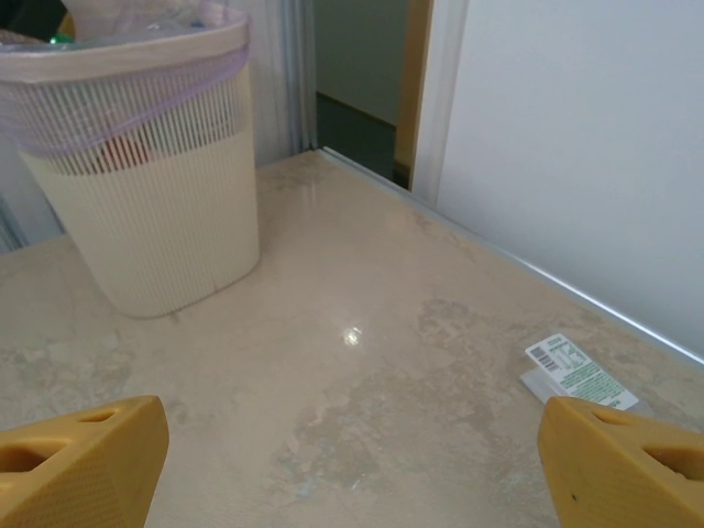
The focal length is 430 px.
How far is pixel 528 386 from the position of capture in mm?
450

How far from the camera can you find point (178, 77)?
1.218 ft

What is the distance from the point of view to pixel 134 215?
42.6 centimetres

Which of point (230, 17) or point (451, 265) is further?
point (451, 265)

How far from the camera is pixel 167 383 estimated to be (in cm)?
44.8

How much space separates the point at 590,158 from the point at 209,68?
1.564 ft

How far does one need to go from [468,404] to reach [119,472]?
0.405 metres

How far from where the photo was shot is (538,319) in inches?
20.75

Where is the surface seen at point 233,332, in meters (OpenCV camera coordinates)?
(-0.135, 0.083, 0.505)

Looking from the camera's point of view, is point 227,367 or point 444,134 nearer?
point 227,367

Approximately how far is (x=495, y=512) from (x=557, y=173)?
45.2cm

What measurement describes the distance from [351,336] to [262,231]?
0.818 feet

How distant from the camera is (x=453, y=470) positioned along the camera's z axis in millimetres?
382

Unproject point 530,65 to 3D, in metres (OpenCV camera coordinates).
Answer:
(0.244, -0.263, 0.578)

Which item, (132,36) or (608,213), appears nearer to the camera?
(132,36)

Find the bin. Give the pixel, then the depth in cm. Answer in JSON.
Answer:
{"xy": [143, 186], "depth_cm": 41.1}

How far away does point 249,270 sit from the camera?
573 mm

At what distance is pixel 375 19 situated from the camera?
2.654m
